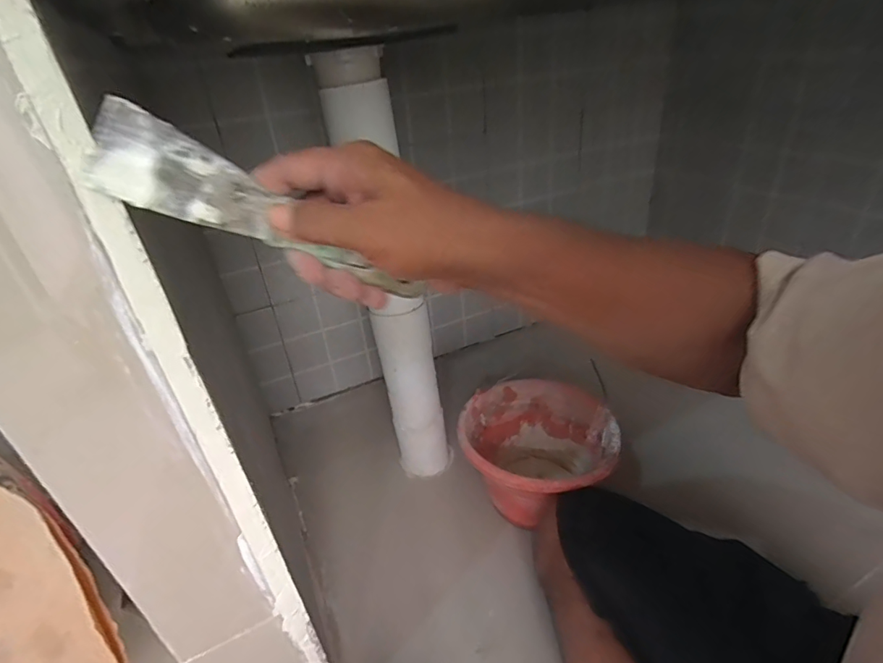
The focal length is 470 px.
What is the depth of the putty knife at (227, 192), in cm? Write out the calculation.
Opposite edges: (91, 131), (421, 295)
True size across the view ≈ 22.2 cm
Size in the image = √((421 - 91)² + (295 - 131)²) = 369 px
Depth = focal length · true size / size in the image = 470 · 22.2 / 369 = 28.3 cm
